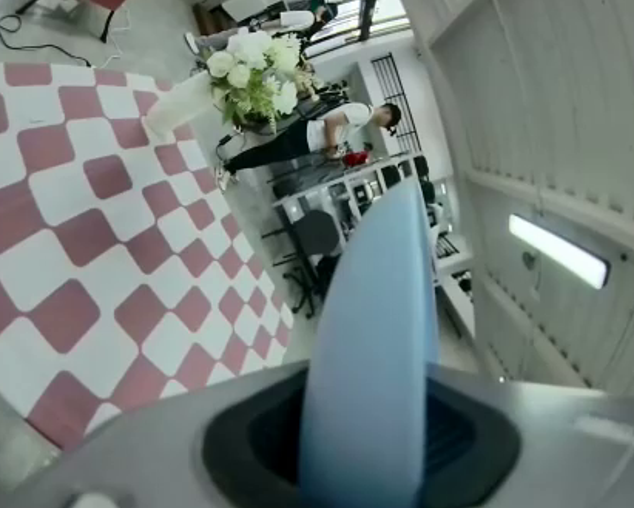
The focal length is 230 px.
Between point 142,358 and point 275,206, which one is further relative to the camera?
point 275,206

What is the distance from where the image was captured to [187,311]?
0.409 m

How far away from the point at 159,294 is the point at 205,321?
11.3 cm

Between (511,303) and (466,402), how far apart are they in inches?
158.34

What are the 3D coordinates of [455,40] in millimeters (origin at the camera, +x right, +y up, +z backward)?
(1589, 2585, -1861)

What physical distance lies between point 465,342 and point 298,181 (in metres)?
4.397

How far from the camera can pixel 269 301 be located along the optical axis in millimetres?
695

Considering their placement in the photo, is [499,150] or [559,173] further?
[499,150]

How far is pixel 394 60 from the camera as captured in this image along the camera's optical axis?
458.0cm

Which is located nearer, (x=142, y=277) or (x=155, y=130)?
(x=142, y=277)

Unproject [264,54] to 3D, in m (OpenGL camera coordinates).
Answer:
(-0.100, 0.337, -0.322)

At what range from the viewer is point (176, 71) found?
5.171ft

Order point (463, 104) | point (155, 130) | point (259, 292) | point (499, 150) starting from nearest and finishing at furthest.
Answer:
point (155, 130), point (259, 292), point (499, 150), point (463, 104)

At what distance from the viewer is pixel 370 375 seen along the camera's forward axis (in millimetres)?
77

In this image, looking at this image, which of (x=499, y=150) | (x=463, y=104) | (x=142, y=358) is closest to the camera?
(x=142, y=358)

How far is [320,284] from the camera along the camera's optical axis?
2.648 m

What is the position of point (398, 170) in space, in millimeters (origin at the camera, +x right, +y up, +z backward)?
(999, 1038, -2658)

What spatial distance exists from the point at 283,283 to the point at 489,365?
160.09 inches

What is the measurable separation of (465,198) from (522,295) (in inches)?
66.22

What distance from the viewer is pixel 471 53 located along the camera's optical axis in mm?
1741

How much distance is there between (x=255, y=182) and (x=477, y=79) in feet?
9.438

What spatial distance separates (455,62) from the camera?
6.884 feet

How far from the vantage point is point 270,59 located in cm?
33.0
